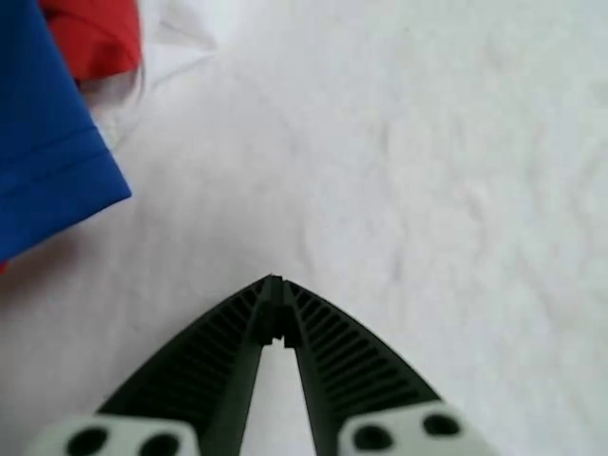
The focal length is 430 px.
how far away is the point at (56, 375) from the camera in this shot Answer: approx. 14.2 centimetres
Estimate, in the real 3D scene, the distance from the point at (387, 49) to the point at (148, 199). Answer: approx. 9.5 centimetres
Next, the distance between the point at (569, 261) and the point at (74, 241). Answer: approx. 16.3 centimetres
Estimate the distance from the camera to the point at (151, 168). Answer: approx. 14.5 centimetres
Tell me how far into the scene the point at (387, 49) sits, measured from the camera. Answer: approx. 14.5 centimetres
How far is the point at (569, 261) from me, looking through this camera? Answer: approx. 13.9 centimetres
